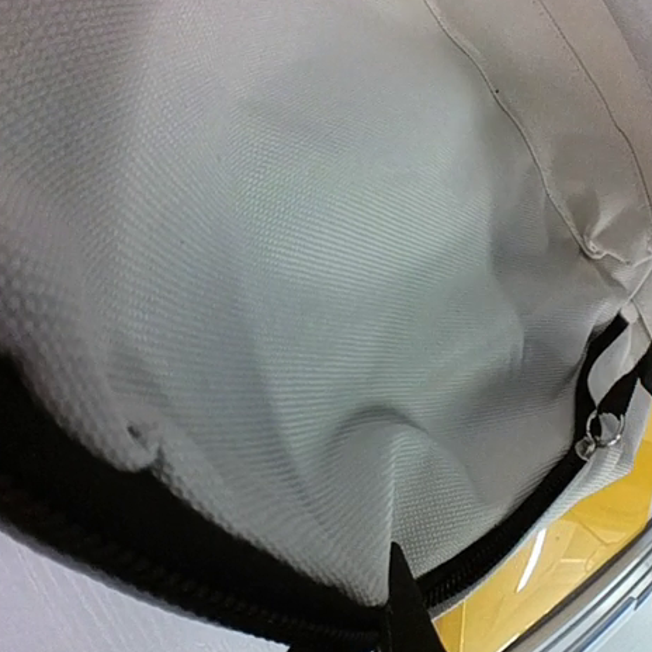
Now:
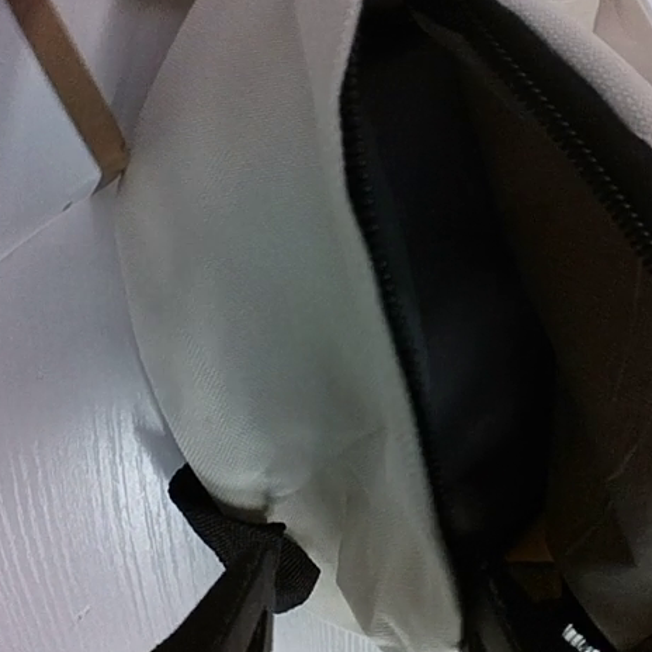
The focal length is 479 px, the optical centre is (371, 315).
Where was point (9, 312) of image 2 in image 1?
out of view
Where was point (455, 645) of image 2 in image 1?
moved
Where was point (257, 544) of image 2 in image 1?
on the gripper
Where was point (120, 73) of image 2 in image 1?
out of view
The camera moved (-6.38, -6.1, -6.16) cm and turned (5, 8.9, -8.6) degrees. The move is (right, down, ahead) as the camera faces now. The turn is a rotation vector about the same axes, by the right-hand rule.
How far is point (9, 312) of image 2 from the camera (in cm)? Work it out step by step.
Match in image 1: out of view, so can't triangulate
Depth ≈ 10.7 cm
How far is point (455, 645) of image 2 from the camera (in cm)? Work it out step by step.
Match in image 1: it moved, so can't triangulate
Depth ≈ 8.6 cm
